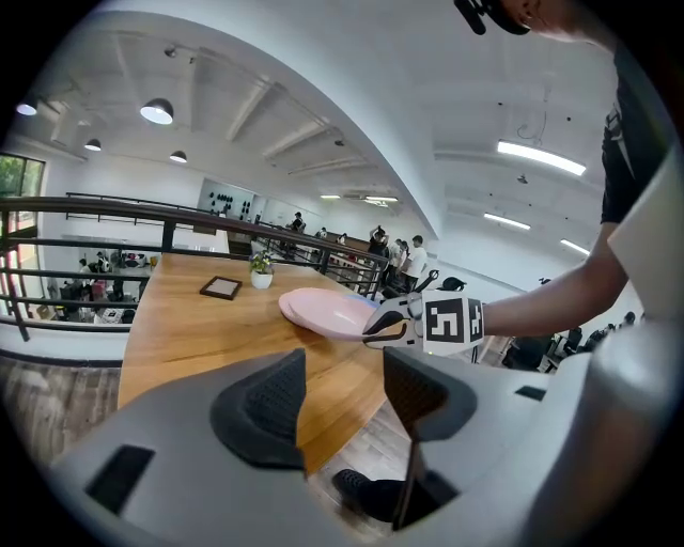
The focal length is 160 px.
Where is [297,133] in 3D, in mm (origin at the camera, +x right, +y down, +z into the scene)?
(-1143, -3591, 3305)

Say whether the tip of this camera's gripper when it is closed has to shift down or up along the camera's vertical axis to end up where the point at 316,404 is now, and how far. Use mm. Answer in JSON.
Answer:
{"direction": "down", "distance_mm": 182}

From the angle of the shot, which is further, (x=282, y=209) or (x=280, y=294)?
(x=282, y=209)

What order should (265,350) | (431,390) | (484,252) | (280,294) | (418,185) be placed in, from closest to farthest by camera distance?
1. (431,390)
2. (265,350)
3. (280,294)
4. (418,185)
5. (484,252)

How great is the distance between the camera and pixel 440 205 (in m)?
4.015

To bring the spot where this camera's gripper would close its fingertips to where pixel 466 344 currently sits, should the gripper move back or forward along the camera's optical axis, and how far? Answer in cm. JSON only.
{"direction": "forward", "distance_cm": 3.3}

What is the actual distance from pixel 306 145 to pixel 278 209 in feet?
8.832

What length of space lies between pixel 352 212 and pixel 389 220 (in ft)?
5.046

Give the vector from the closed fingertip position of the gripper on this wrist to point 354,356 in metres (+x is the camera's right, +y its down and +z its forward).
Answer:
(0.025, 0.174, 0.297)

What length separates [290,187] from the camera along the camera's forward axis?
5841 millimetres

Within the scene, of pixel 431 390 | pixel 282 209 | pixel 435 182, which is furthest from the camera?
pixel 282 209

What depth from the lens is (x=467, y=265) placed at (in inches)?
169.19

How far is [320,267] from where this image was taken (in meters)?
1.625

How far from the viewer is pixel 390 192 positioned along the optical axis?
16.478 feet

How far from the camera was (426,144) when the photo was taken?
236.9 centimetres

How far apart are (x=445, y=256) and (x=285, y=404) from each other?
5777mm

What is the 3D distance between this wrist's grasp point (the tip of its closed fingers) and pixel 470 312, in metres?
0.148

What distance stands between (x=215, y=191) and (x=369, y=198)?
222.82 inches

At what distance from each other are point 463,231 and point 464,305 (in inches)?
229.73

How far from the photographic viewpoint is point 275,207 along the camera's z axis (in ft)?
18.793

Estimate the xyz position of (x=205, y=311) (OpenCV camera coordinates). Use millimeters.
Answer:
(-373, 107, 358)

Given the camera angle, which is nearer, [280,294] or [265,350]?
[265,350]

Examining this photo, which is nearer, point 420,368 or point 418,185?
point 420,368

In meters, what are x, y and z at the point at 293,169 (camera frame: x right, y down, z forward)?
(-1.853, -3.927, 5.391)

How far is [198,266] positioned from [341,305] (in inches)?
26.11

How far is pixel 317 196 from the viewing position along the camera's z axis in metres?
6.158

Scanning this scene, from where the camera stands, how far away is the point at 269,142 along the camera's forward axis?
3919mm
